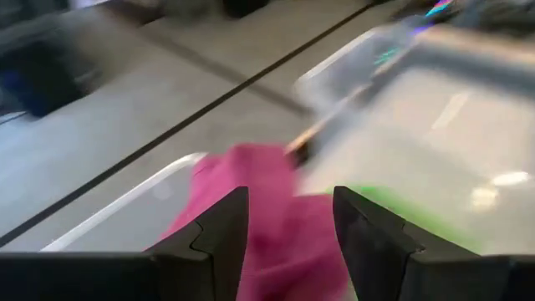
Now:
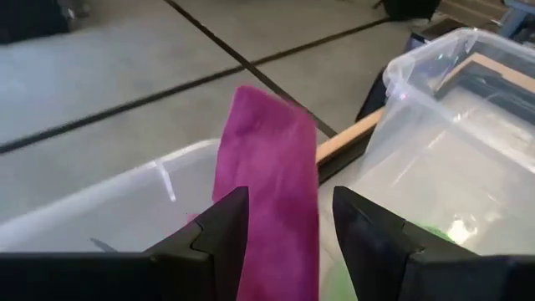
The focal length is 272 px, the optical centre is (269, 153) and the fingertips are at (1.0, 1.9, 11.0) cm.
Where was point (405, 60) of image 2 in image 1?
[311, 74]
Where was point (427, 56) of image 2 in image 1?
[338, 64]
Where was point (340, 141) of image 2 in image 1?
[297, 142]
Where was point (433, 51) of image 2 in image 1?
[340, 59]
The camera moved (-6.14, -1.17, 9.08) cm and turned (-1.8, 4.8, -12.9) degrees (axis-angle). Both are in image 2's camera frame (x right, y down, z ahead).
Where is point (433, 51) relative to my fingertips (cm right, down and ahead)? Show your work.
Match in image 1: (340, 59)
Lens distortion: small
Without the rotation = (340, 59) rotated by (1.8, -4.8, 12.9) degrees = (337, 67)
Parallax in x = 337 - 433 = -96 px
Pixels from centre = 337 - 269 = 68 px
Depth = (focal length * move right - pixels from centre * move ahead) / parallax = (272 * (-6.14) - 68 * 9.08) / (-96) = (-1670.08 - 617.44) / (-96) = -2287.52 / (-96) = 23.8 cm
Right of the camera ≈ 14.5 cm
Down from the camera ≈ -9.1 cm
Offset = (right, down, depth) - fingertips = (14.5, -9.1, 23.8) - (1.0, 1.9, 11.0) = (13.5, -11.0, 12.8) cm
Between the fingers? no
